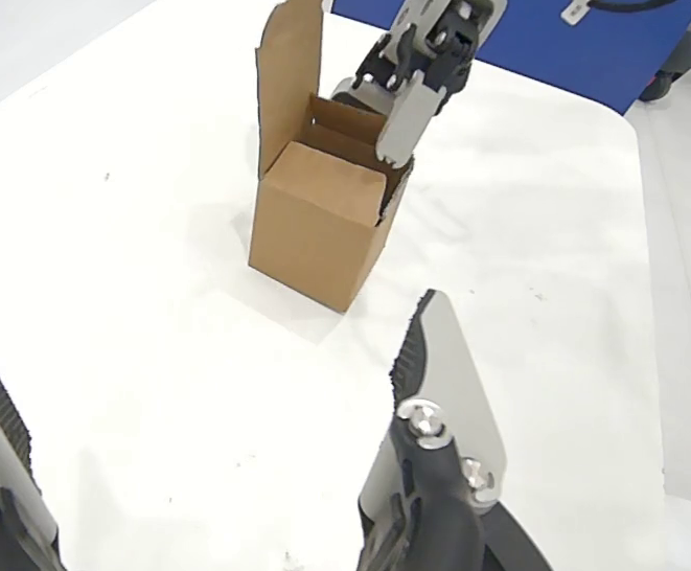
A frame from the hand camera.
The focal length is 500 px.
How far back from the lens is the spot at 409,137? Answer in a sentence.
The camera is 0.319 m from the spot at 409,137.
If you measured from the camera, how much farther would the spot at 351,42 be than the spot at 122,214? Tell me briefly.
0.281 m.
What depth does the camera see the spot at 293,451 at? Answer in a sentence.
It's about 0.291 m away.
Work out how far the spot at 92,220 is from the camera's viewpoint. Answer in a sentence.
It's 0.356 m away.
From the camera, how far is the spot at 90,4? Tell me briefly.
About 1.976 m.
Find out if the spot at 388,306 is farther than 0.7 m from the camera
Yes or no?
no
